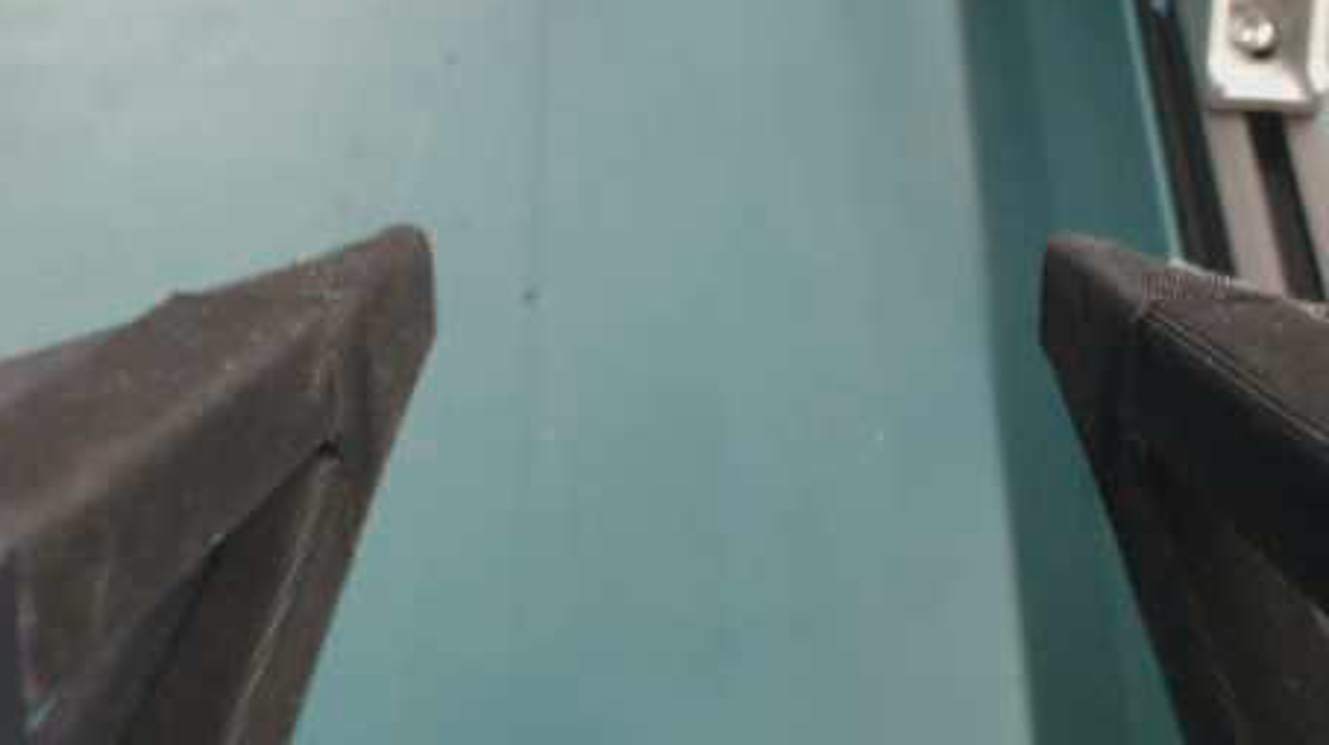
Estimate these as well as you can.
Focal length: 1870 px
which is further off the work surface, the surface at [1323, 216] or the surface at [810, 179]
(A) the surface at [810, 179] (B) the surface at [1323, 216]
B
